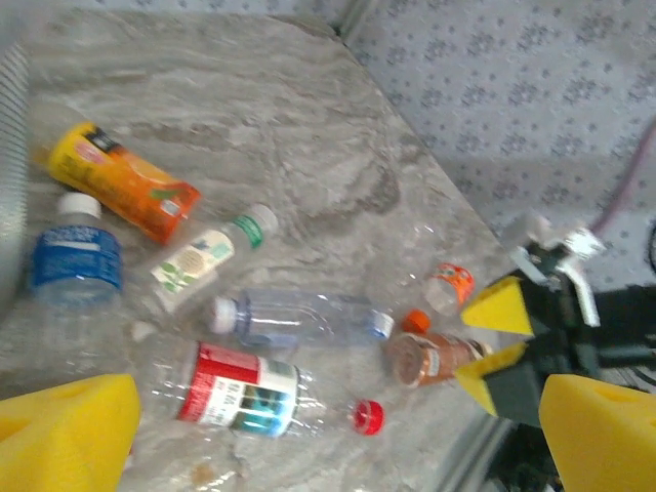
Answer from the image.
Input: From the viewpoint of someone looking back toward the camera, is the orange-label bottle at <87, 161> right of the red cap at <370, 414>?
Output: yes
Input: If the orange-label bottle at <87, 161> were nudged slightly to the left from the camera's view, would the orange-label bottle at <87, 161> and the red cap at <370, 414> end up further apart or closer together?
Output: further apart
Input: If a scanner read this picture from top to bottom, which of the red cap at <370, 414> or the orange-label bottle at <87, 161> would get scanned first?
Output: the orange-label bottle
